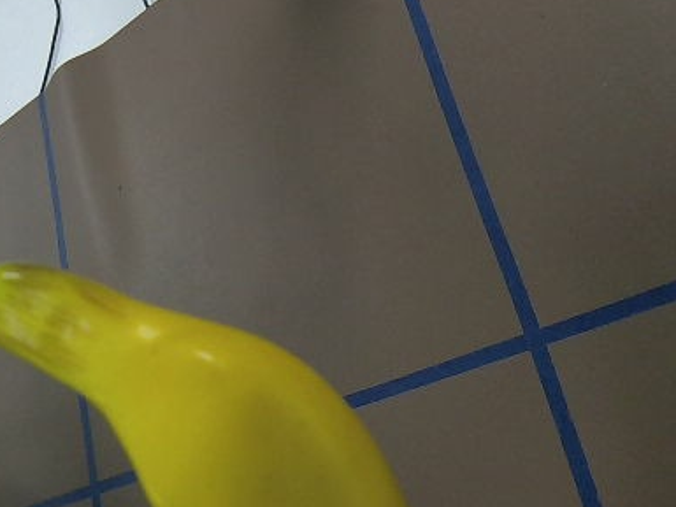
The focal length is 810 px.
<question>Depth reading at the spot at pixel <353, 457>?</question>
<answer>Roughly 5.3 inches.</answer>
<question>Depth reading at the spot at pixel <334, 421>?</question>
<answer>Roughly 5.4 inches.</answer>
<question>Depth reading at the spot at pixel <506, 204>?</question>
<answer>Roughly 20.1 inches.</answer>
